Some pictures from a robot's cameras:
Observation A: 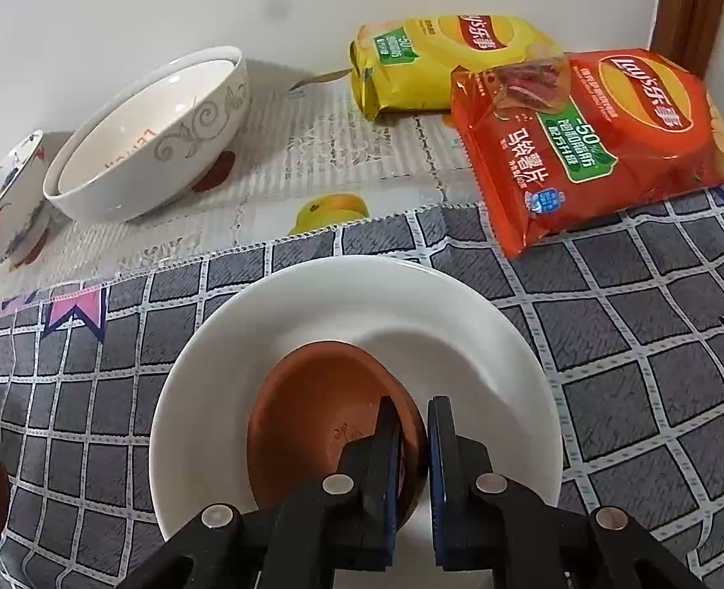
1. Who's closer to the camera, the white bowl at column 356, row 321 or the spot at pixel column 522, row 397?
the spot at pixel column 522, row 397
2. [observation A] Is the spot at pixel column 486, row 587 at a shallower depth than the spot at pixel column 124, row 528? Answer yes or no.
yes
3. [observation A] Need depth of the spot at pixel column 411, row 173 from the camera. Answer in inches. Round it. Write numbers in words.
nine inches
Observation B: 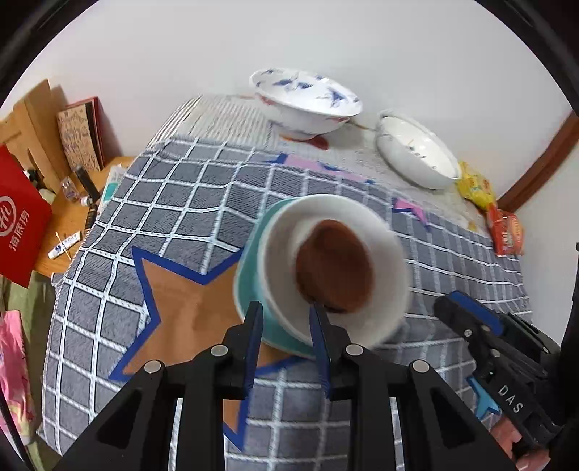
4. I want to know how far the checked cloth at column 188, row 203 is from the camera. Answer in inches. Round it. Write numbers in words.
nine inches
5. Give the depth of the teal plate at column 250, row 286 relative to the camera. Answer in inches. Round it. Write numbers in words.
seven inches
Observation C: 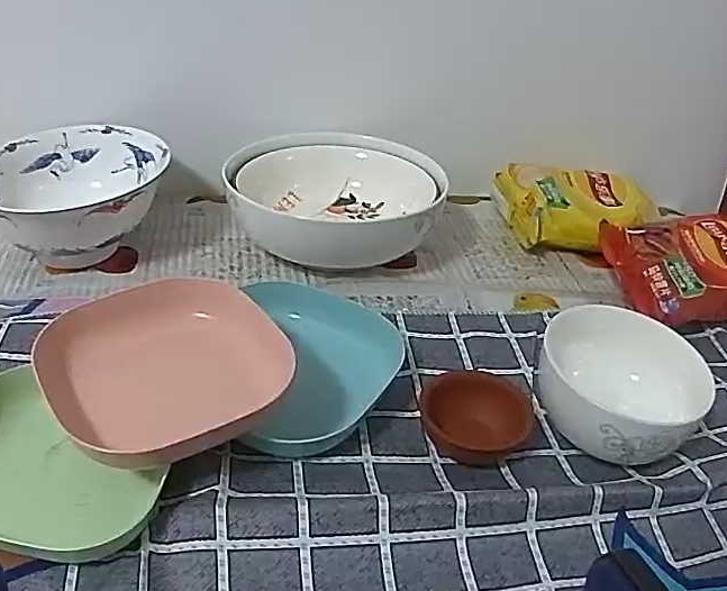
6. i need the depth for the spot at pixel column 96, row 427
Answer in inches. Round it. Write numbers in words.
fourteen inches
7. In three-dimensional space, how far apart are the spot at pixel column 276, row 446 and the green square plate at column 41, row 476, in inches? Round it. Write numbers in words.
six inches
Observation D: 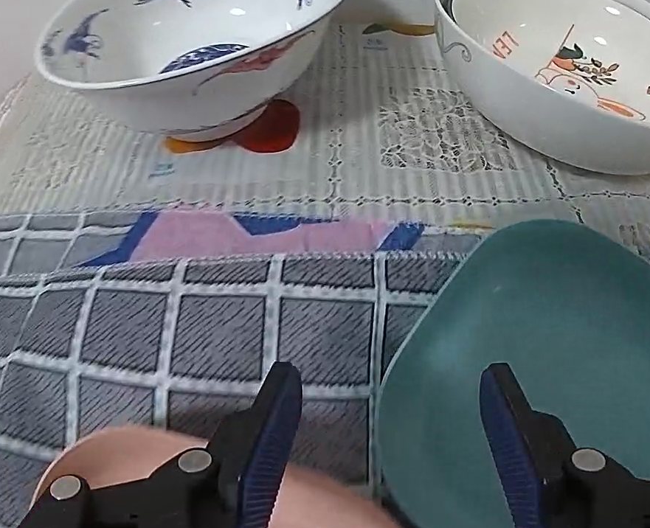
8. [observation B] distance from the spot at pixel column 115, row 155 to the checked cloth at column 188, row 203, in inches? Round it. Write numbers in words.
twenty inches
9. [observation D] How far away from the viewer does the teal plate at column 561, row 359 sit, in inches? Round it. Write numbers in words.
six inches
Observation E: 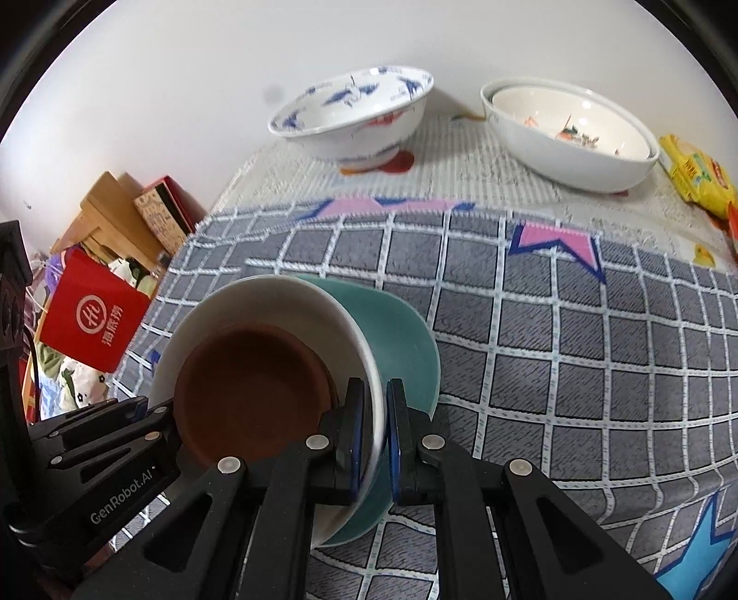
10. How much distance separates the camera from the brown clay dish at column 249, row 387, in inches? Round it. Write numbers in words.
five inches
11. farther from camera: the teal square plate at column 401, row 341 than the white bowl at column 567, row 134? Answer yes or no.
no
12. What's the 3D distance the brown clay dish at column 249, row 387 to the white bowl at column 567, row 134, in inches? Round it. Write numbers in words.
fifteen inches
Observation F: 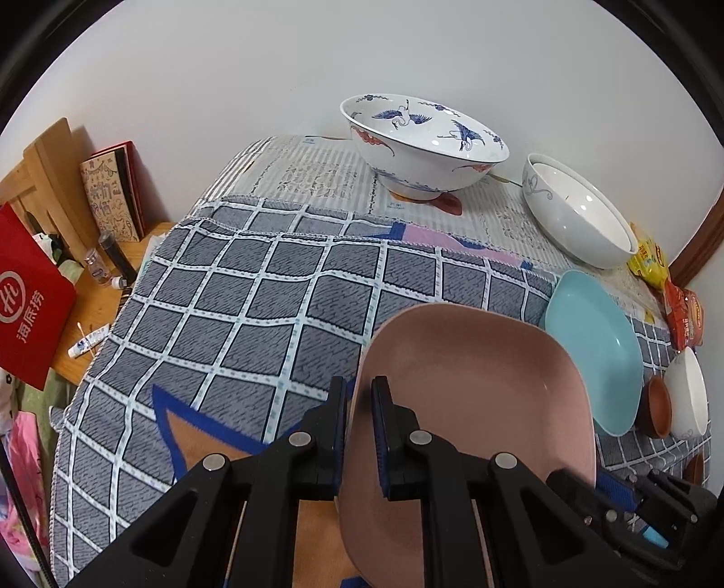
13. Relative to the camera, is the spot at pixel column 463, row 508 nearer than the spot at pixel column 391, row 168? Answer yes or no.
yes
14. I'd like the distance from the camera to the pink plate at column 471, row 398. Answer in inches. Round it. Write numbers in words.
five inches
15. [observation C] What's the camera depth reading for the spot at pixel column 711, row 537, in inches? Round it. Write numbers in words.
fifteen inches
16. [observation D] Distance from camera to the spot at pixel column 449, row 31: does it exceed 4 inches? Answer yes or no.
yes
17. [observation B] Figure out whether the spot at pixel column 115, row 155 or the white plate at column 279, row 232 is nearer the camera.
the white plate at column 279, row 232
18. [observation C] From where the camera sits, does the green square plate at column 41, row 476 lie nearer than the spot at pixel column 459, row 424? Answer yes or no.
yes
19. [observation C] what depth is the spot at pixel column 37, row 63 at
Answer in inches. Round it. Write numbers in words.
twenty-three inches
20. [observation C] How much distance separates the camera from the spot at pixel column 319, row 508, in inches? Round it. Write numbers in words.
fourteen inches
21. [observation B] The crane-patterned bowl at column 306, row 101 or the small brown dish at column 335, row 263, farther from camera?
the crane-patterned bowl
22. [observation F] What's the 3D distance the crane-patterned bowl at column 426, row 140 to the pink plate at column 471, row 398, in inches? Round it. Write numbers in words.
twelve inches
